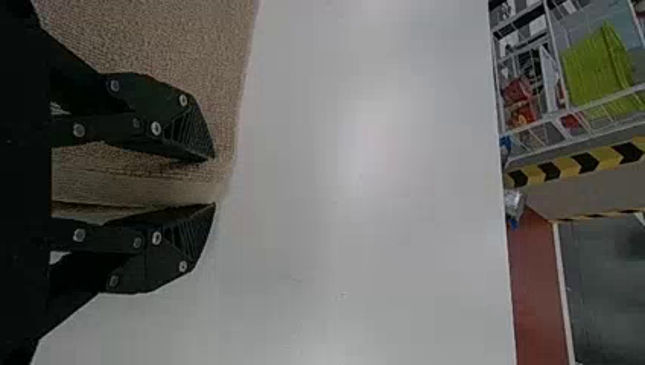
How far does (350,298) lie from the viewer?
0.847 feet

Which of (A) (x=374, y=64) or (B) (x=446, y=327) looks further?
(A) (x=374, y=64)

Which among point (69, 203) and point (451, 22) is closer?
point (69, 203)

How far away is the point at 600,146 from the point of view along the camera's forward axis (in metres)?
1.821

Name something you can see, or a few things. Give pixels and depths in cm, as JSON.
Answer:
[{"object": "towel", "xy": [152, 38], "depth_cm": 20.3}]

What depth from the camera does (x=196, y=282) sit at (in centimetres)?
19.4

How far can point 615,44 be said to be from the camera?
140.6 centimetres

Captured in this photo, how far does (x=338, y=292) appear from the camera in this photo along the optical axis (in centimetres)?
25.3

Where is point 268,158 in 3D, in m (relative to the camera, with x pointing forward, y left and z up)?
(0.245, 0.044, 0.016)

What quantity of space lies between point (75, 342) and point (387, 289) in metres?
0.214

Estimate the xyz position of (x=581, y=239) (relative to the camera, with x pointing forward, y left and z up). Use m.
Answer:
(3.053, -2.373, -0.546)

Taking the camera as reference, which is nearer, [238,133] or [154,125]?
[154,125]

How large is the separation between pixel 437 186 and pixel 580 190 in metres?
2.375

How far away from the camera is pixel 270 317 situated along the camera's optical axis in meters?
0.215

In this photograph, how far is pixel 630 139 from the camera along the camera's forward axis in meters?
1.717

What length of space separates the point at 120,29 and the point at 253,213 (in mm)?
136

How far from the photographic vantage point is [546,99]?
6.262ft

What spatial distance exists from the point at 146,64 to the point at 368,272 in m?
0.220
